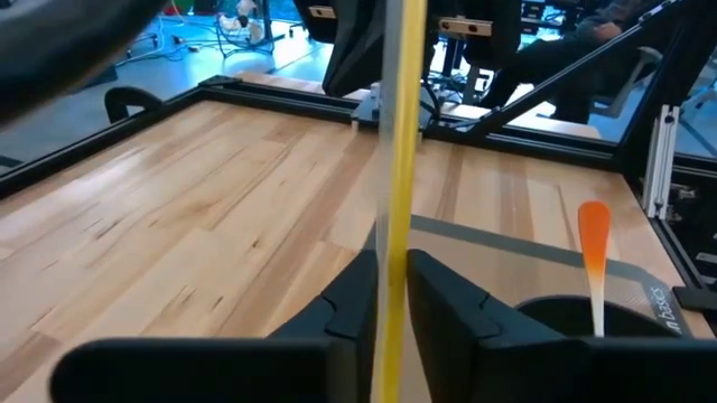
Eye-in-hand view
Does reaching the orange-handled utensil located at (593, 242) mean moving the hand left or right?

Right.

Along the gripper's forward direction, how far do the fingertips have left to the orange-handled utensil located at (593, 242)? [mm]

128 millimeters.

Give the vertical distance between the gripper's pointing direction and the yellow utensil located at (399, 133) in the hand-mounted camera view. [mm]

Up by 40 millimeters.

